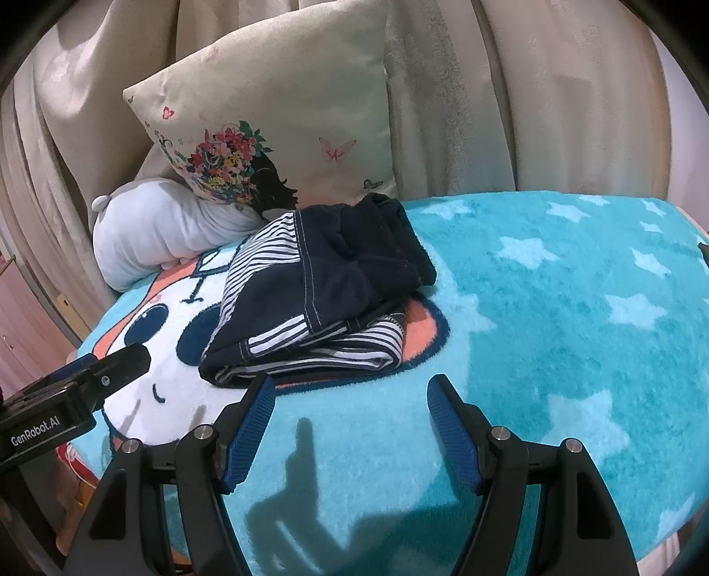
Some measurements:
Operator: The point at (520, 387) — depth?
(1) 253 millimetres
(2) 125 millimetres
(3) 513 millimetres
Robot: 2
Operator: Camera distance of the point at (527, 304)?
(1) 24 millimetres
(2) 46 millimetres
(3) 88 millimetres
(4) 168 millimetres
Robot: 4
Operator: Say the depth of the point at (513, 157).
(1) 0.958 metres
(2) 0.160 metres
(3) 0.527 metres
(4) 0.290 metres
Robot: 4
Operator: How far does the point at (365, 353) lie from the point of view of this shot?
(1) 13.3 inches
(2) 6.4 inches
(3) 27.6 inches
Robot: 2
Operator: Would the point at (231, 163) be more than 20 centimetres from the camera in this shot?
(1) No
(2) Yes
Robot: 2
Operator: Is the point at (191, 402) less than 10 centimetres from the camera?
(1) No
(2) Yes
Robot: 1
